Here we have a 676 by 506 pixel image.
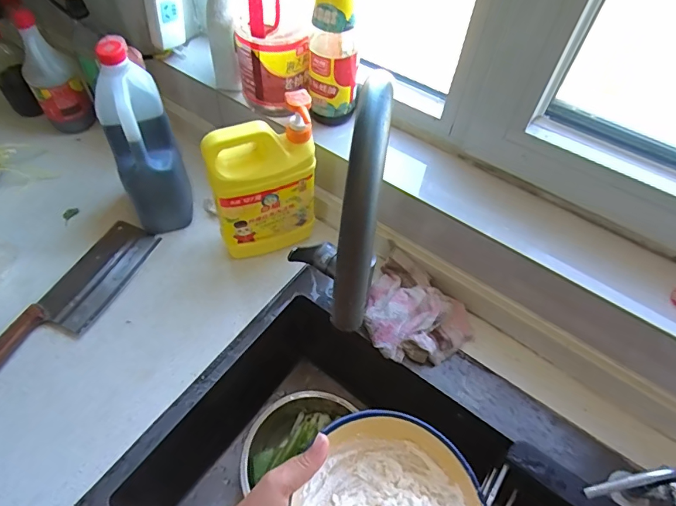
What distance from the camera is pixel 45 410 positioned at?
21.34 inches

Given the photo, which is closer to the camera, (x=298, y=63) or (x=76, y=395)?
(x=76, y=395)

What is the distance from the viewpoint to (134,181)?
2.121 ft

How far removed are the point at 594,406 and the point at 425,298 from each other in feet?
0.828

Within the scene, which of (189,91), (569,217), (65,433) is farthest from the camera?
(189,91)

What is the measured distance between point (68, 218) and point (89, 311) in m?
0.214

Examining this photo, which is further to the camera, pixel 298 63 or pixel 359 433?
pixel 298 63

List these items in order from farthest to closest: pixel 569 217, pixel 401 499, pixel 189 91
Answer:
pixel 189 91 > pixel 569 217 > pixel 401 499

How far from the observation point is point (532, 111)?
538mm

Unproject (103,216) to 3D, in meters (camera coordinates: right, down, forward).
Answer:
(-0.400, -0.063, 0.738)

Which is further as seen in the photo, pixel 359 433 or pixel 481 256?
pixel 481 256

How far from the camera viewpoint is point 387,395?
34.16 inches

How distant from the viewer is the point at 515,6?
48.4 cm

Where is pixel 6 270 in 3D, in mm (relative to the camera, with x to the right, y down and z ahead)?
(-511, 27, 655)

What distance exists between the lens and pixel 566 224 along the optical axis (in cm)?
59.6

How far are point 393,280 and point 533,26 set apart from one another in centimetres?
35.8

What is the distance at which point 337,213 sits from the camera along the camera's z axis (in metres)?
0.709

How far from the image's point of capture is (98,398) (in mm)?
553

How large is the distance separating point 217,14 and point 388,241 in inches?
16.16

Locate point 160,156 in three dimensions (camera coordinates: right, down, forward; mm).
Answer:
(-256, -138, 625)

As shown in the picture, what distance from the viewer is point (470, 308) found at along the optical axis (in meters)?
0.663

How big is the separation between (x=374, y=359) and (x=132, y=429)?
1.498ft

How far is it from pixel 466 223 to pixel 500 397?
234 millimetres
